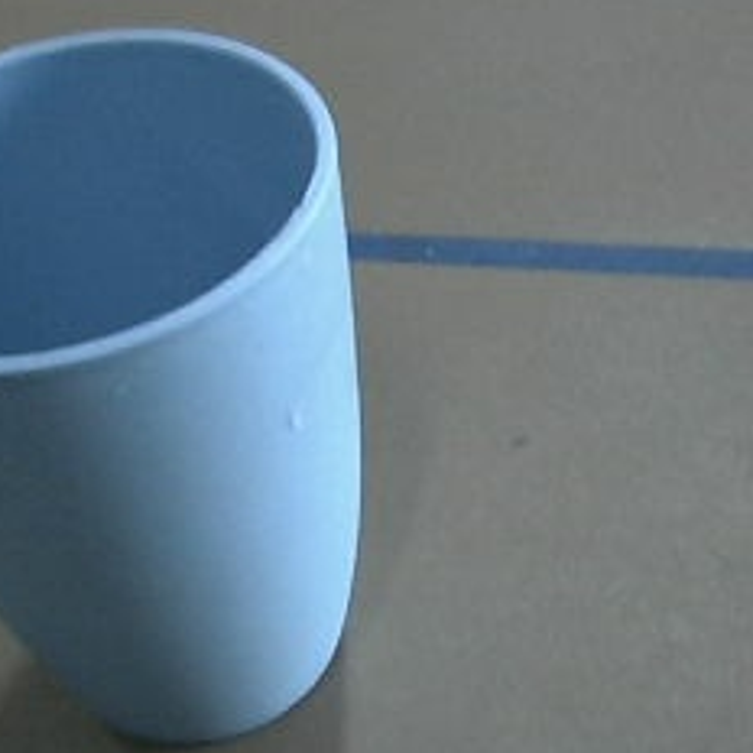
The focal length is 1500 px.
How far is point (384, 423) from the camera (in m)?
0.318
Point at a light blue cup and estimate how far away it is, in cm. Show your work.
Position in the image: (69, 264)
Opposite edges: (44, 45), (112, 726)
Size in pixels = sqrt((112 - 44)^2 + (726 - 45)^2) = 684 px
Real size: about 11.5 cm
Depth = focal length * real size / size in pixels = 1500 * 11.5 / 684 = 25.2 cm
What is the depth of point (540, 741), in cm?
25.8
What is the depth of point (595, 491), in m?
0.295
